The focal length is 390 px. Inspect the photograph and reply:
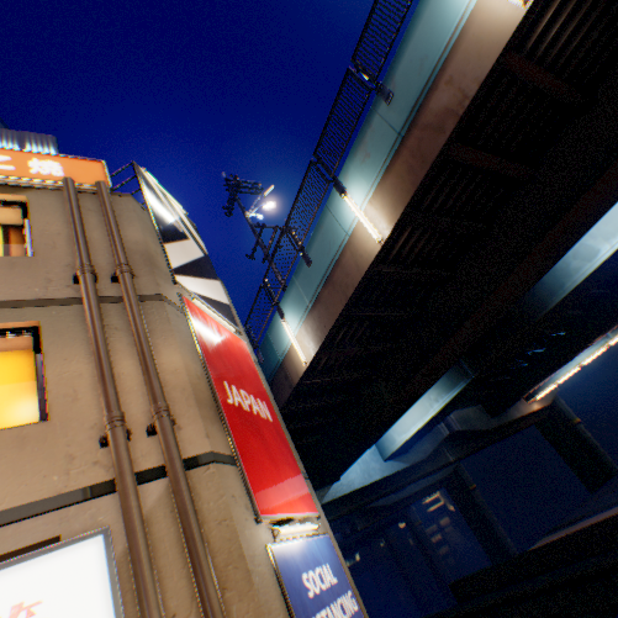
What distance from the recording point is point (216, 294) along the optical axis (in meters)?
10.0

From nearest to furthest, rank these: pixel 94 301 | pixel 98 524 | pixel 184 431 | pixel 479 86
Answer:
pixel 98 524 → pixel 184 431 → pixel 94 301 → pixel 479 86

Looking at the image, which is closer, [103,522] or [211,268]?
[103,522]

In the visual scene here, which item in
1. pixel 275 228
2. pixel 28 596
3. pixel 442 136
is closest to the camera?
pixel 28 596

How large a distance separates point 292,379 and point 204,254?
517 cm

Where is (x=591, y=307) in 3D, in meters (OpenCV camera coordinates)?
(17.20, -0.06, 22.93)

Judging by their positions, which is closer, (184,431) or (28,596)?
(28,596)

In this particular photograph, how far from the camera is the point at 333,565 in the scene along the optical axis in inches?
266

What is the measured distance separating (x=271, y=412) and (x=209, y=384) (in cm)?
234

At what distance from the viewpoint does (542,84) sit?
7.63 metres

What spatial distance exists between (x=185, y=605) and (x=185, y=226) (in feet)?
29.9

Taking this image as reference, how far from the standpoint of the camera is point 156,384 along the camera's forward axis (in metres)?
5.44

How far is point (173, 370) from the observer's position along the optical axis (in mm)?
6105

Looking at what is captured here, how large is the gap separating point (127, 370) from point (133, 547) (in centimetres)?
245

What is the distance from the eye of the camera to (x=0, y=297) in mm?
5940

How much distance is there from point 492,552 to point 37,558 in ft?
160

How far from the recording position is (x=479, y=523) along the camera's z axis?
41620 mm

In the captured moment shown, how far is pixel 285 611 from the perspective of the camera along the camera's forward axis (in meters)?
4.78

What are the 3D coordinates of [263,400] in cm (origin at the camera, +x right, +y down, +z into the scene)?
(-96, 197, 853)

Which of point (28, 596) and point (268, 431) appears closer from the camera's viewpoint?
point (28, 596)

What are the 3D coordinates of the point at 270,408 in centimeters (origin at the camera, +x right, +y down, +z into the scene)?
(-81, 219, 865)

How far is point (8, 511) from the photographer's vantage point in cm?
427

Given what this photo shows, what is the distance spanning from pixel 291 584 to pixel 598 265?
14084 millimetres
